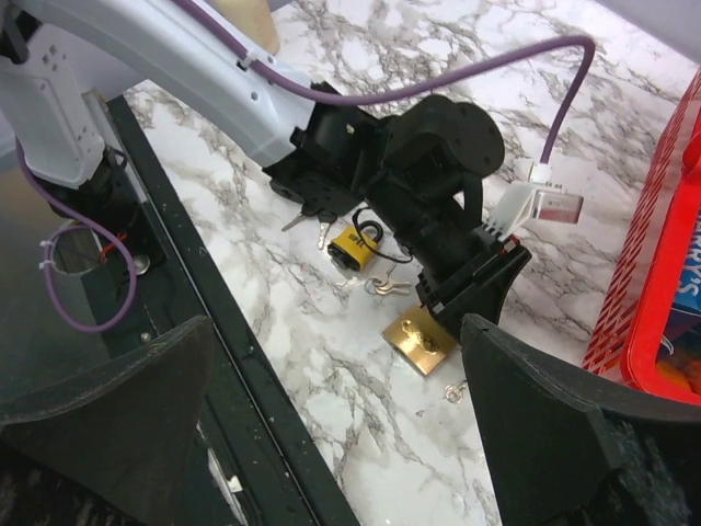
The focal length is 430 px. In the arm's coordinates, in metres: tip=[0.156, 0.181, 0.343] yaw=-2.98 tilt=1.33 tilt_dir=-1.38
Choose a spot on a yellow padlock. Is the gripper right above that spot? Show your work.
Yellow padlock: pixel (348, 251)
Going straight down, the gripper lands at: (389, 423)
Error right in the image ≈ -0.036 m
Error up in the image ≈ 0.187 m
Image right, in the arm's axes = (cos(yaw), sin(yaw)) = (cos(-2.98), sin(-2.98)) = (-0.987, -0.161)
Image up, in the arm's axes = (-sin(yaw), cos(yaw)) = (0.161, -0.987)
Move = error right · image right + error up · image up = -0.036 · (-0.987, -0.161) + 0.187 · (0.161, -0.987) = (0.066, -0.179) m
New position = tip + move = (0.156, 0.181) + (0.066, -0.179) = (0.222, 0.002) m
Length of the move = √(0.066² + (-0.179)²) = 0.191 m
Lined up (within 0.02 m)? 0.191 ≥ 0.02, so no
